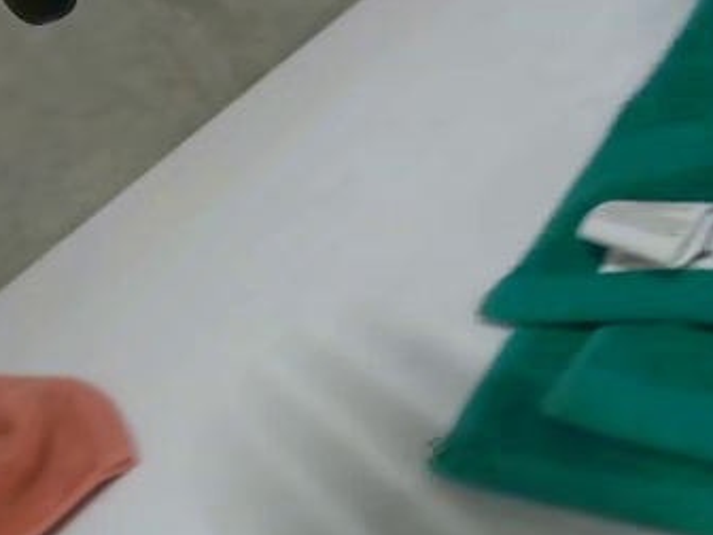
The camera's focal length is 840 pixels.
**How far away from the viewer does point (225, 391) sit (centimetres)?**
About 38.5 centimetres.

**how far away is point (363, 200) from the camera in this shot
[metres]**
About 0.455 metres.

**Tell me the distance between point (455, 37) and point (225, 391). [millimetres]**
About 305 millimetres.

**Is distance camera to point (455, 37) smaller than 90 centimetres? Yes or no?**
Yes.

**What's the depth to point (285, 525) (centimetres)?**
About 31.0 centimetres.

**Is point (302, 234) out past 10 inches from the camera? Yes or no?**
Yes.

